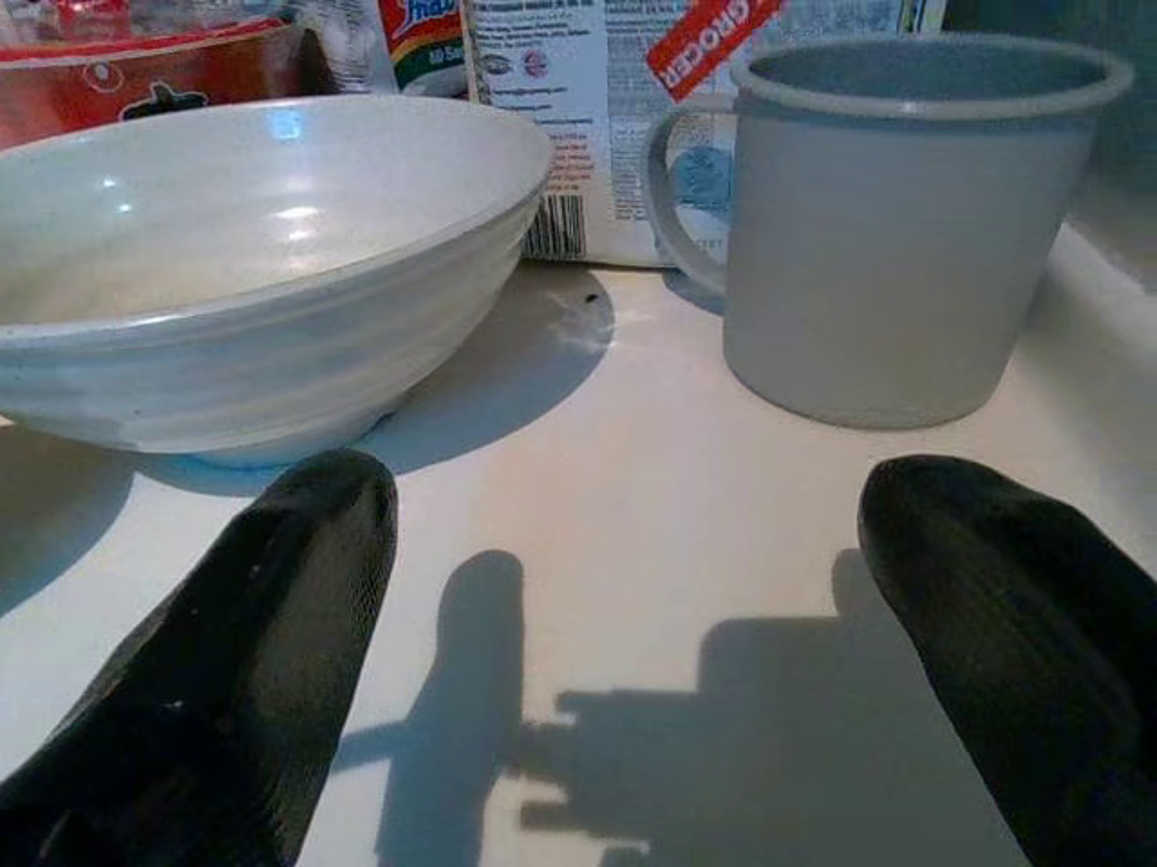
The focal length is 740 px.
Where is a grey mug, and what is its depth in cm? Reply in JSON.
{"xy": [904, 217], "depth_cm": 15.3}
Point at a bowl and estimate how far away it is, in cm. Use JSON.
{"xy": [252, 270], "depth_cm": 24.2}
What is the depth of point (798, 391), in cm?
18.8
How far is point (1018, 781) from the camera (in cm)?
7.2
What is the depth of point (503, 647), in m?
0.137
